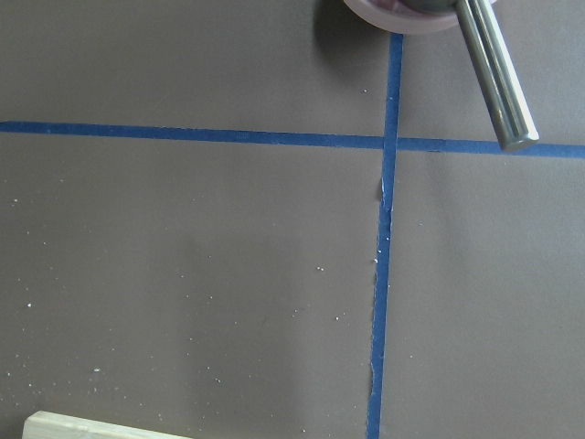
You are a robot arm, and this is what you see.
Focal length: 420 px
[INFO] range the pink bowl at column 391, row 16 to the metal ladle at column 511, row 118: 0.110 m.
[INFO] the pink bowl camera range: 0.280 m.
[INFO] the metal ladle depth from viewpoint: 0.225 m.
